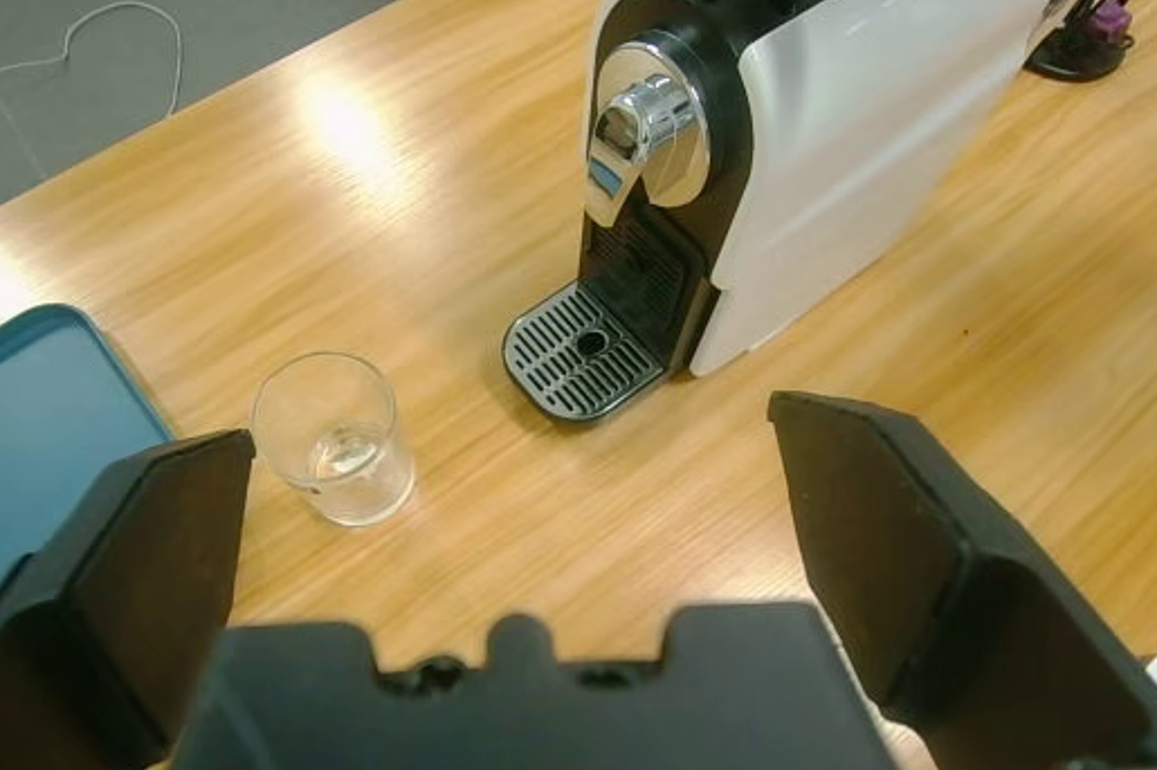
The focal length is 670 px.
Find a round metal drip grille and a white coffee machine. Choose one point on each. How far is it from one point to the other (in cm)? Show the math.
Round metal drip grille: pixel (571, 358), depth ≈ 40.3 cm
White coffee machine: pixel (796, 68), depth ≈ 23.5 cm
Offset across the image ≈ 9.4 cm
Depth offset = 40.3 - 23.5 = 16.8 cm
Distance = √(offset across the image² + depth offset²) = √(9.4² + 16.8²) = 19.3 cm
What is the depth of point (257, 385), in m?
0.43
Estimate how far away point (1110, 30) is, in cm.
47.4
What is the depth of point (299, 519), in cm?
39.6
